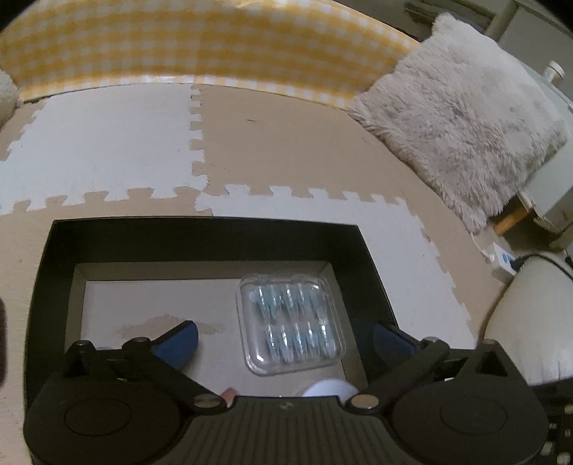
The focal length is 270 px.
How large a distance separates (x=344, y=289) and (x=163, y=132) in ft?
0.917

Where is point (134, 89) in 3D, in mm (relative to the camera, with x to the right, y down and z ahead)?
(-255, -289, 325)

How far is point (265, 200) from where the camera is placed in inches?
10.46

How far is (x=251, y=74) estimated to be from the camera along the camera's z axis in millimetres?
398

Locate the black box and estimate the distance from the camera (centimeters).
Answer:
(201, 233), 15.3 centimeters

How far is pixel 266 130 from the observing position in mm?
347

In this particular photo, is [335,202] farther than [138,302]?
Yes

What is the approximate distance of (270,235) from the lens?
0.559ft

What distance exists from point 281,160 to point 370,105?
0.295m

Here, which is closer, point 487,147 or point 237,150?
point 237,150

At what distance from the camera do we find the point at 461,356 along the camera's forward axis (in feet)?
0.250

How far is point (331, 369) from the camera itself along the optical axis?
18.5 centimetres

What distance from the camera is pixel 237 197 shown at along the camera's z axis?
0.255 m

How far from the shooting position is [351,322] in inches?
7.17

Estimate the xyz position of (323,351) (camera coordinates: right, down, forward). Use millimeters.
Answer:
(28, 67, 189)

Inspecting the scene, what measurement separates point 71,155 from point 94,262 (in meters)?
0.186

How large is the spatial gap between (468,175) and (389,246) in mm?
250

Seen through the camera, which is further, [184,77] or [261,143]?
[184,77]
